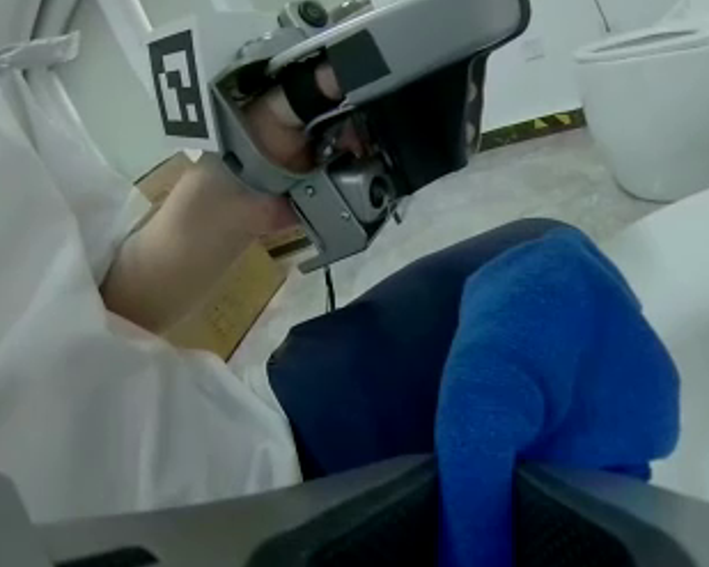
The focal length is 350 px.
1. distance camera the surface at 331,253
0.21 meters.
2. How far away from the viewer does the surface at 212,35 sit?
0.14 meters.
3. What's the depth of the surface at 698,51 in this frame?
0.39 meters.
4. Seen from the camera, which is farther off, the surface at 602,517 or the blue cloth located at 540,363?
The blue cloth located at 540,363.
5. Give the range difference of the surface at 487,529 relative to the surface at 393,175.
-0.12 meters.
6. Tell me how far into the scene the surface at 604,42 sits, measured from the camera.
0.64 meters.
